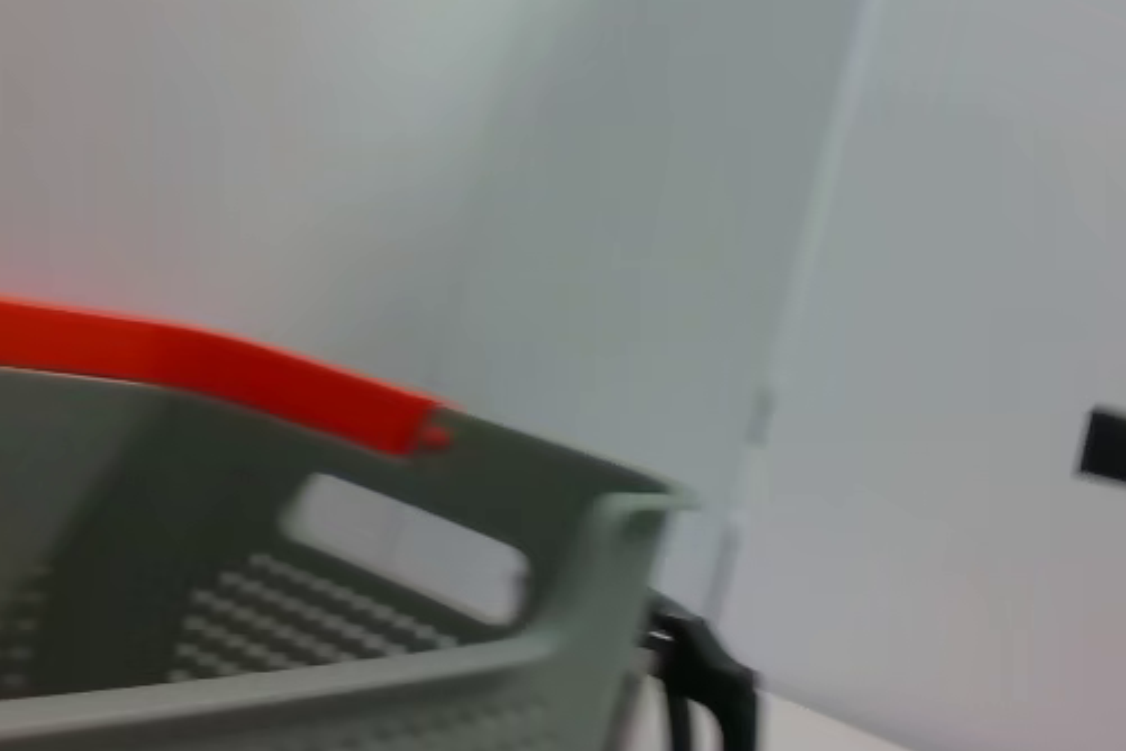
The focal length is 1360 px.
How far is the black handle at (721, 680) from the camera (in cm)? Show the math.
Actual size ~ 3.8 cm
Edge pixels: (665, 692), (753, 674)
Size in pixels = sqrt((753 - 665)**2 + (692 - 674)**2) = 90 px
Depth = focal length * actual size / size in pixels = 1360 * 3.8 / 90 = 57.4 cm
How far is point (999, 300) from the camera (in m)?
0.912
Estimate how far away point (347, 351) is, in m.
0.635
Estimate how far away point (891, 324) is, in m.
0.946
